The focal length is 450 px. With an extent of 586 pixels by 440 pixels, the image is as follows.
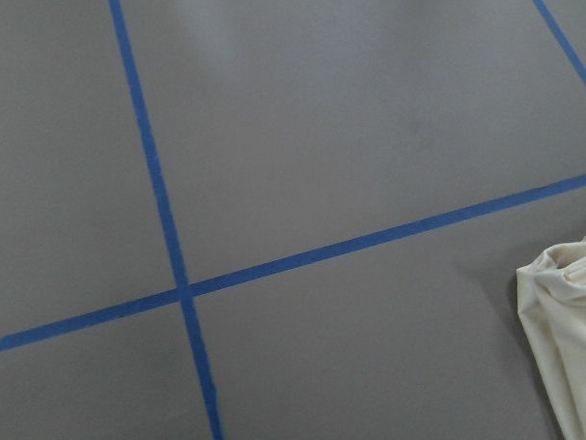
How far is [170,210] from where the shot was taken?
35.5 centimetres

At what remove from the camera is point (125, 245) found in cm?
34.4

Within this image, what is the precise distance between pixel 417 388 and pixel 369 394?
0.114 ft

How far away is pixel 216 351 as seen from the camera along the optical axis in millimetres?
321

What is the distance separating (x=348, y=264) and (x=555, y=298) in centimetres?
15.2

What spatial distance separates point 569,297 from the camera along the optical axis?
0.322 meters

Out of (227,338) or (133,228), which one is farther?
(133,228)

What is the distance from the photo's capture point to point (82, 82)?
0.390m

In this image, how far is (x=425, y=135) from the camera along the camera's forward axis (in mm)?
386

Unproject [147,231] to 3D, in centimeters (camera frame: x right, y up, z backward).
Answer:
(-11.3, -0.9, -34.9)

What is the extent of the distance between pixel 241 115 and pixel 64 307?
205mm

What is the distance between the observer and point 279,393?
12.34 inches

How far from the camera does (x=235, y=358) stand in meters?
0.320

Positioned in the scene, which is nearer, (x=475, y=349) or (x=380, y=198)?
(x=475, y=349)

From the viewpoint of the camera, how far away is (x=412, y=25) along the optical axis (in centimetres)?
42.6

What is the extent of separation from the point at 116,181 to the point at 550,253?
1.125 ft

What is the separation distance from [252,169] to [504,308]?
224 mm

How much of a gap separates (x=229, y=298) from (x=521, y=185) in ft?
0.843

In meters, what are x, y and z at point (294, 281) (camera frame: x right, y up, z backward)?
(0.001, -0.047, -0.340)

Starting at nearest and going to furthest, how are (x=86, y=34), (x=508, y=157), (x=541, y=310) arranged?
(x=541, y=310), (x=508, y=157), (x=86, y=34)

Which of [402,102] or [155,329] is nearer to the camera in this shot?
[155,329]

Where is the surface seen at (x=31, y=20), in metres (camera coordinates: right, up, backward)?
(-0.239, 0.182, -0.410)

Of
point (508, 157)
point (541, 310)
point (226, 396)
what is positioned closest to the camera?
point (226, 396)
